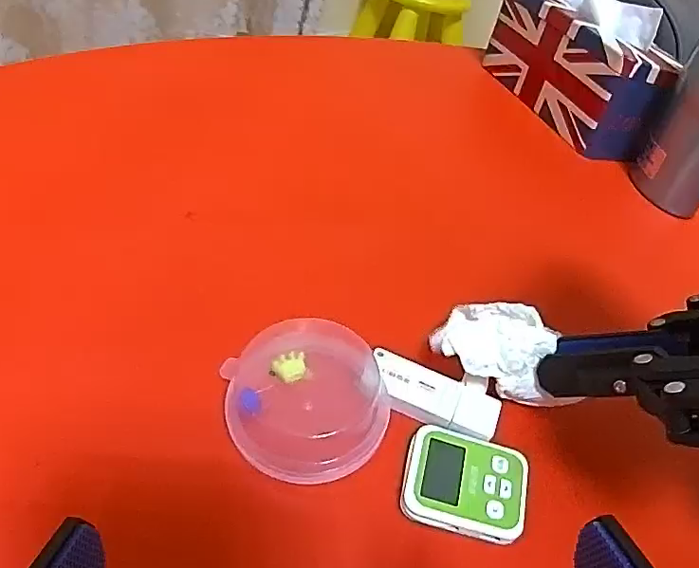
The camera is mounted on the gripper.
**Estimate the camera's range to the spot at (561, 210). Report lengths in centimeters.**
about 37.3 centimeters

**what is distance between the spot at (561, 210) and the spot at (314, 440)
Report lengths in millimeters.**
about 260 millimeters

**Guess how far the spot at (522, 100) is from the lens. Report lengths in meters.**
about 0.495 meters

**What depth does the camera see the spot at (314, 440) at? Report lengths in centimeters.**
about 19.1 centimeters

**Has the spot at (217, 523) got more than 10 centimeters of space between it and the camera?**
yes

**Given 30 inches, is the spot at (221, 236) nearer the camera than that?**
yes

